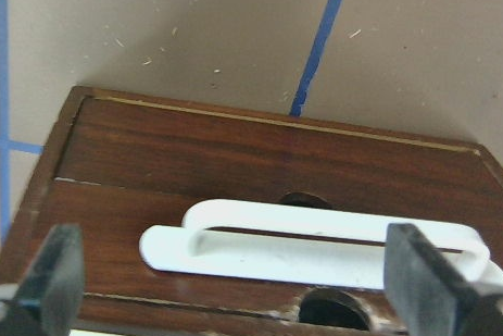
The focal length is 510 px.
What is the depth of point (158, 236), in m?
0.269
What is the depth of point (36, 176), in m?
0.311
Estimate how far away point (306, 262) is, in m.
0.279
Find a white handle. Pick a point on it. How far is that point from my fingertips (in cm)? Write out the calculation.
Where the fingertips would meet: at (233, 229), depth ≈ 15.9 cm
White handle: at (189, 248), depth ≈ 26.5 cm
Forward = object depth - fingertip depth = 26.5 - 15.9 = 10.6 cm
Right of the fingertips ≈ -1.5 cm
Down from the fingertips ≈ 3.6 cm
Distance = √(forward² + right² + down²) = √(10.6² + (-1.5)² + 3.6²) = 11.3 cm
